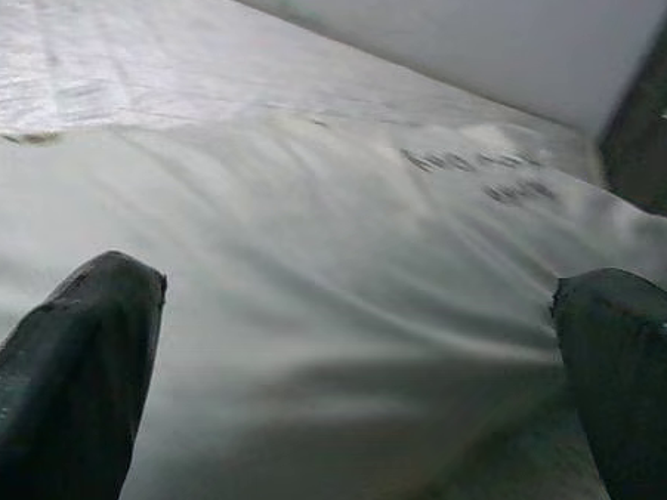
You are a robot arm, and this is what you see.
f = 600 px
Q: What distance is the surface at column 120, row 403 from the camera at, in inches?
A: Approximately 3.1 in.
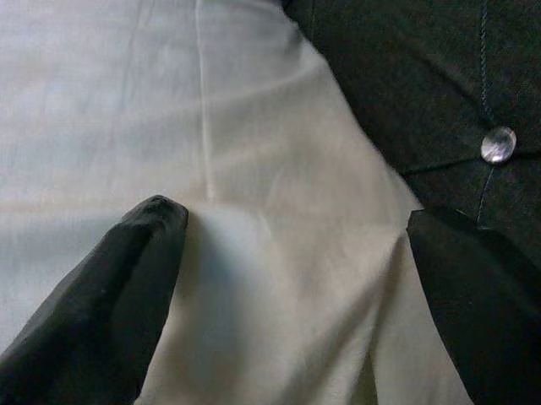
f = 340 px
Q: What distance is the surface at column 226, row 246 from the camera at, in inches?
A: Approximately 3.9 in.
